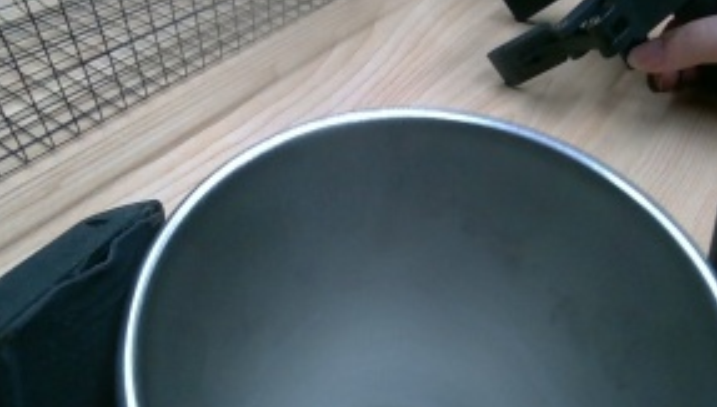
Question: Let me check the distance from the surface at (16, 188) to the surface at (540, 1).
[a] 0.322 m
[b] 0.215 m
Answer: a

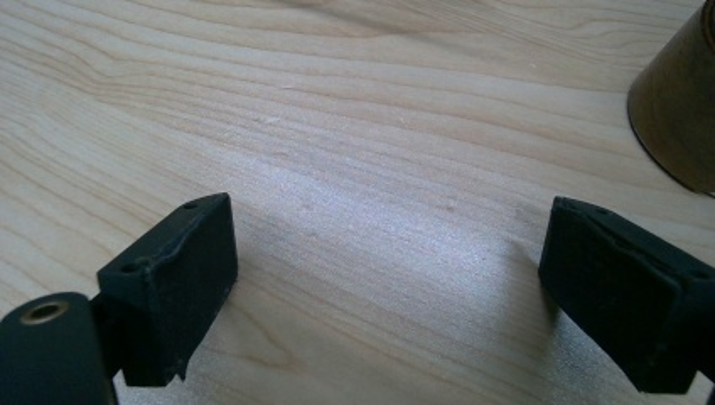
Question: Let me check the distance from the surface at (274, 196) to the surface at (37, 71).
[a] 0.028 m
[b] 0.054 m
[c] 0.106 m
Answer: c

